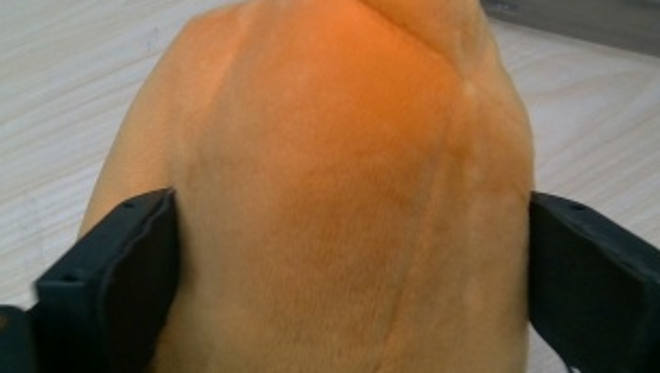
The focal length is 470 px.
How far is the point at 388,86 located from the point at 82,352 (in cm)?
6.0

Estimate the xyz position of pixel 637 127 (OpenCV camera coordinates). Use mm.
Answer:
(123, -23, 191)

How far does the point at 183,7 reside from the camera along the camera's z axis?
26.1 cm

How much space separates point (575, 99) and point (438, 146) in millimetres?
154

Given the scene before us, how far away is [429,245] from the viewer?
0.08 metres

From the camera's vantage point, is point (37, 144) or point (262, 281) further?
point (37, 144)

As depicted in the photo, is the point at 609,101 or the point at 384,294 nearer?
the point at 384,294

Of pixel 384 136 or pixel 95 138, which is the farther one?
pixel 95 138

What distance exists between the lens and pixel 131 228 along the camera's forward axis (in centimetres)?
7.4

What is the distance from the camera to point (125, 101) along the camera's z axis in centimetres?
23.3

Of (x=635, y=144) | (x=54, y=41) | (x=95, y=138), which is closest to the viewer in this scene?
(x=635, y=144)

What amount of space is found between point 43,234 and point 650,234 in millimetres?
246

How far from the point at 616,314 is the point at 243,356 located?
0.06m

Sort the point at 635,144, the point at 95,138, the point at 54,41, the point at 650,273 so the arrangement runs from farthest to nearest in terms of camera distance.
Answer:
the point at 54,41
the point at 95,138
the point at 635,144
the point at 650,273

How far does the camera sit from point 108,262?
6.5cm

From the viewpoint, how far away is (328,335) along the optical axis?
0.07m

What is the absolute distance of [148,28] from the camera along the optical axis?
256mm

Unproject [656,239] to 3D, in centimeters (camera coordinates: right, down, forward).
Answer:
(11.6, 1.9, 17.0)

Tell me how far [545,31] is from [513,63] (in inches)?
0.96

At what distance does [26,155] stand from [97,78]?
0.05 metres

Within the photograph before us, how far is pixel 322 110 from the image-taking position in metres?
0.07

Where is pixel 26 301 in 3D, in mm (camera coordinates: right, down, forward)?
(-127, 48, 187)

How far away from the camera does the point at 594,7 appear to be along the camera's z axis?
221 mm
